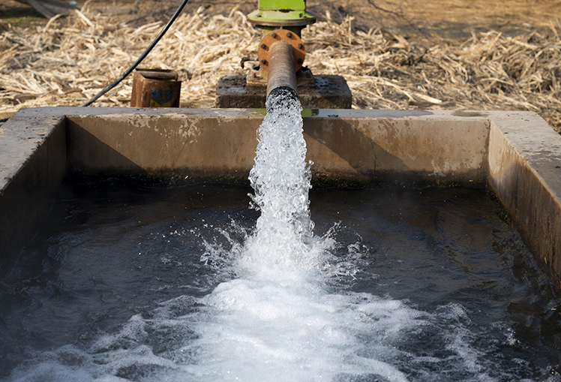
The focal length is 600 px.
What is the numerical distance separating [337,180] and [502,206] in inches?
52.0

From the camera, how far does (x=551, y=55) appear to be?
29.4 feet

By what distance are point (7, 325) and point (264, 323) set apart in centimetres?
141

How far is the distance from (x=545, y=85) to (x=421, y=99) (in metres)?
1.90

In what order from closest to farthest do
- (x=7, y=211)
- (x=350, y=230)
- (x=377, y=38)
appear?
(x=7, y=211), (x=350, y=230), (x=377, y=38)

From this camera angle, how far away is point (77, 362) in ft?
10.0

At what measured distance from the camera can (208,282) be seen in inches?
149

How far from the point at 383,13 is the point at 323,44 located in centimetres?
337

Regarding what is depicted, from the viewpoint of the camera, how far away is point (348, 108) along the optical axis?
19.1 ft

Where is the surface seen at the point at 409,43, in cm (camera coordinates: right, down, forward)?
(208, -236, 963)

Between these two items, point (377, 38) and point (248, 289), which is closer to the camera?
point (248, 289)

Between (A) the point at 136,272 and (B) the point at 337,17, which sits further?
(B) the point at 337,17

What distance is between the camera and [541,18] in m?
12.4

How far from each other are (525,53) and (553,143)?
519 cm

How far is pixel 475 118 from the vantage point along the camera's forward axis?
5012 millimetres

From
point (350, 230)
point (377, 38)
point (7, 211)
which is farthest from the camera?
point (377, 38)

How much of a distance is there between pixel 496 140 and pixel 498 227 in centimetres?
81

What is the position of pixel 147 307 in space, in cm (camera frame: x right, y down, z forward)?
(-78, 68, 351)

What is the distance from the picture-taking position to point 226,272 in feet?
12.9

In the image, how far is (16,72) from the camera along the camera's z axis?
863 cm

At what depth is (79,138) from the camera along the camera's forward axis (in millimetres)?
4981

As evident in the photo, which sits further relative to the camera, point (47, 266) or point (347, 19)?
point (347, 19)

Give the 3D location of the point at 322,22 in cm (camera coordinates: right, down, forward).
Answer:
(71, -287, 1025)
